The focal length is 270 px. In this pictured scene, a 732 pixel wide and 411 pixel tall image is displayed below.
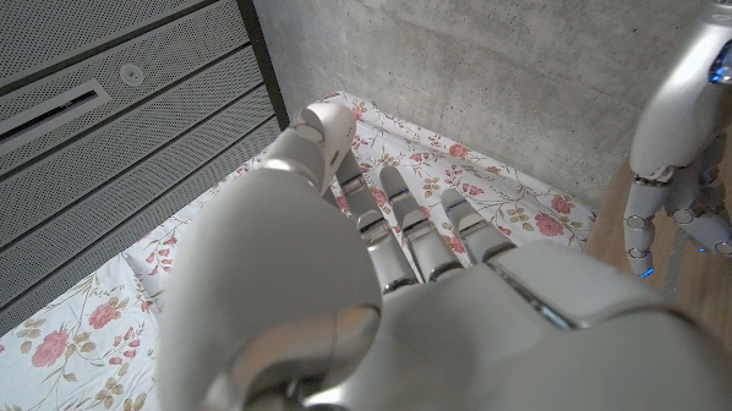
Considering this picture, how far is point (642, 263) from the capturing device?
25.2 cm

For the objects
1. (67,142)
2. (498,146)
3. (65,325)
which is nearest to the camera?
(65,325)

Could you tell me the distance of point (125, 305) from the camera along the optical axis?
0.576m

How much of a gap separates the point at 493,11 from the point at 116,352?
3.578ft

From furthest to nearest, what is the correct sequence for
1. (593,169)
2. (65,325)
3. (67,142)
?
(67,142)
(593,169)
(65,325)

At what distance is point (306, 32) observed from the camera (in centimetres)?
120.5

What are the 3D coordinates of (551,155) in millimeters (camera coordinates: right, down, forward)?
(546, -133, 806)

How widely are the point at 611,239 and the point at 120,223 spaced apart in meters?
1.764

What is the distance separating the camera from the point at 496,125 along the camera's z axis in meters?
0.866

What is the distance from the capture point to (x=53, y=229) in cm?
108.2

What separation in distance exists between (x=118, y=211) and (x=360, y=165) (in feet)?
3.842

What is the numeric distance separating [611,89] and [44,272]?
2.006 metres

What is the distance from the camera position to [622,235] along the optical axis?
47.5 cm

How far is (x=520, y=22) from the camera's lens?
2.225 ft

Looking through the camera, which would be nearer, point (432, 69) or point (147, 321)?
point (147, 321)

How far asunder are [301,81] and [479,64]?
3.109 feet

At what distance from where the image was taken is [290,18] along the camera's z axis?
1.228m

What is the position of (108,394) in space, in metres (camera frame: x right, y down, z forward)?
(-0.465, 0.315, 0.482)

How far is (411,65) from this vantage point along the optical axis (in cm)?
95.0

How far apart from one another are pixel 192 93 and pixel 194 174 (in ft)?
1.250

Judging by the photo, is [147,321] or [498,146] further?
[498,146]

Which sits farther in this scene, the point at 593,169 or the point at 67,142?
the point at 67,142

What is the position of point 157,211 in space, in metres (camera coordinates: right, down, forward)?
(-1.046, 0.028, 1.370)
